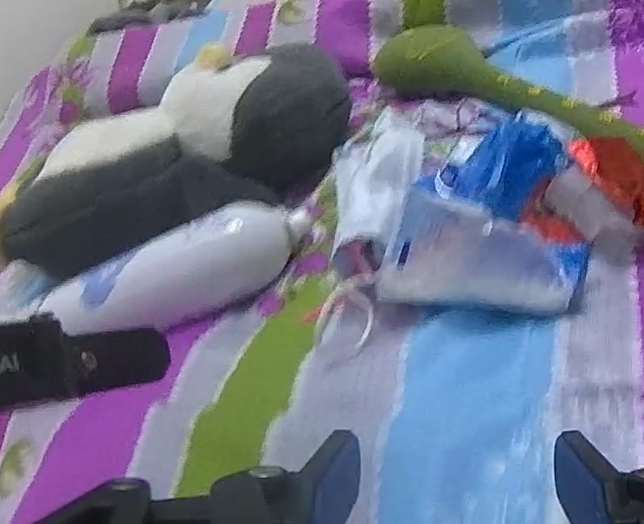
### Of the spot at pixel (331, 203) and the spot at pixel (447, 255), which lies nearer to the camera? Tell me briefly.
I'd say the spot at pixel (447, 255).

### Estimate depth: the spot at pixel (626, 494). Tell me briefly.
The spot at pixel (626, 494) sits about 8.4 centimetres away.

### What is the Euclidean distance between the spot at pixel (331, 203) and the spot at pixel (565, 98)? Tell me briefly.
Around 19.0 centimetres, point to point.

